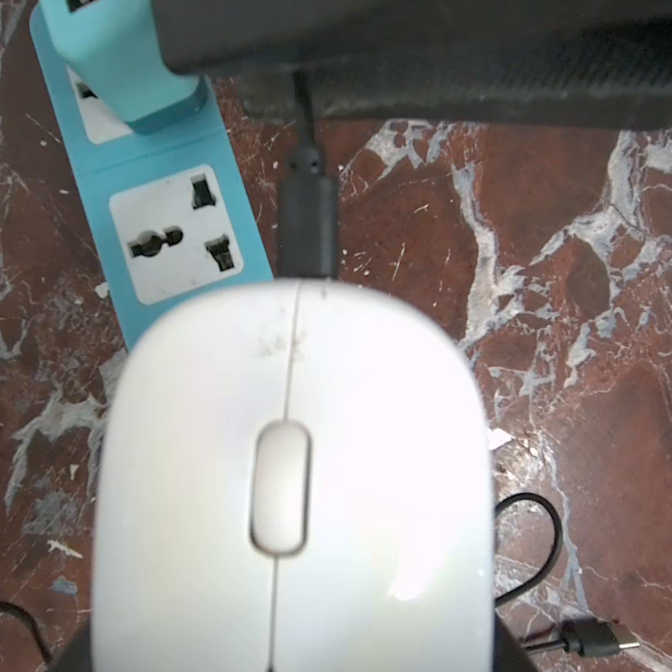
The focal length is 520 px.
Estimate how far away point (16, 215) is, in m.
0.188
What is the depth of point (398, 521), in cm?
6.8
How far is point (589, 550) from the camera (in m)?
0.192
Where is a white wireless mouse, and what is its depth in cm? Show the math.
Pixel: (290, 619)
Endpoints: (94, 540), (492, 540)
Size in pixels = 492 - 94 = 398 px
Actual size ≈ 5.5 cm
Depth = focal length · actual size / size in pixels = 520 · 5.5 / 398 = 7.2 cm
